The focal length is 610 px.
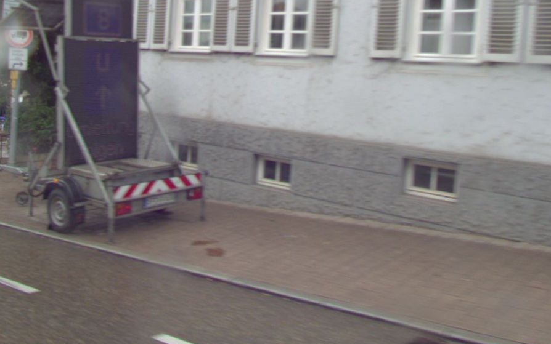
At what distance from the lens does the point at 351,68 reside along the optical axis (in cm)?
845

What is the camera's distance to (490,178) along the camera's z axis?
24.5 ft

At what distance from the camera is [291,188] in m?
9.35

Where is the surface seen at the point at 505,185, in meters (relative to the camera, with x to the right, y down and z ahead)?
(2.64, 0.13, 7.43)

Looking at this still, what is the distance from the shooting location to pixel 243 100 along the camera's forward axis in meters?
9.58

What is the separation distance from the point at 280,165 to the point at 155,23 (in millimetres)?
3343

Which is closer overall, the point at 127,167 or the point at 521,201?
the point at 521,201

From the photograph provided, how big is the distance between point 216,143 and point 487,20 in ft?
14.7

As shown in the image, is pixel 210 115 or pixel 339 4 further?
pixel 210 115

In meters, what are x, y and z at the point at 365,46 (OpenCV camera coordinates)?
(1.20, -1.64, 8.27)

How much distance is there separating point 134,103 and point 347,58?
3077 millimetres

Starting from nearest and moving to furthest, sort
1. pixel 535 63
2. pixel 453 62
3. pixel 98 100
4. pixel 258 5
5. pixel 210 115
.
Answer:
pixel 535 63
pixel 453 62
pixel 98 100
pixel 258 5
pixel 210 115

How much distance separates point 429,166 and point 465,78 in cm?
126

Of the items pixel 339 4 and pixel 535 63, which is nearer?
pixel 535 63

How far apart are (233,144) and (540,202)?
14.6 feet

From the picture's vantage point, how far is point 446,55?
773cm

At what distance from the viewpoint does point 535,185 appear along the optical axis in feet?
23.6

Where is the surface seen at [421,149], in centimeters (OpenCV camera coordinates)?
(183, -29, 795)

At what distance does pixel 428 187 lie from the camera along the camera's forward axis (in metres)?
8.11

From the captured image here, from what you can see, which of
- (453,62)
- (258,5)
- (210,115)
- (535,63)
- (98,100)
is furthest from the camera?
(210,115)

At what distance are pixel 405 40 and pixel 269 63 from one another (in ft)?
7.17

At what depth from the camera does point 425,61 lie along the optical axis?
308 inches

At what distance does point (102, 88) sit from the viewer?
8.15m
